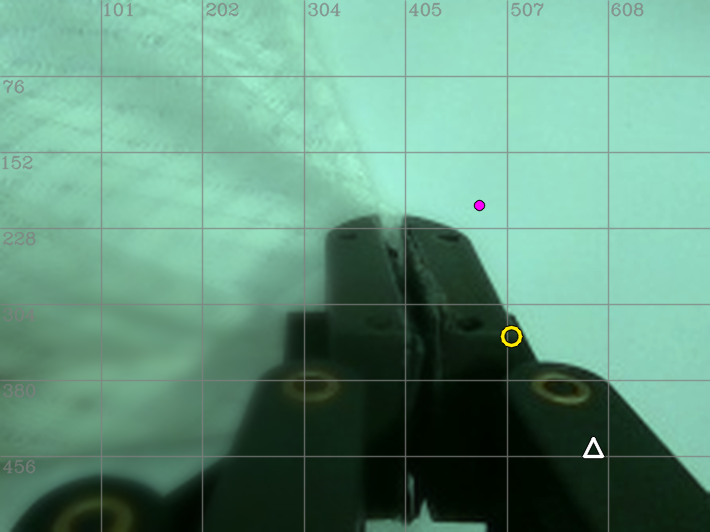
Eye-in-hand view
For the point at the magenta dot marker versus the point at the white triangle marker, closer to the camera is the point at the white triangle marker.
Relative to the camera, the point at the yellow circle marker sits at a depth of 7.8 centimeters.
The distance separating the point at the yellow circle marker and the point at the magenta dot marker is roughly 5.7 centimeters.
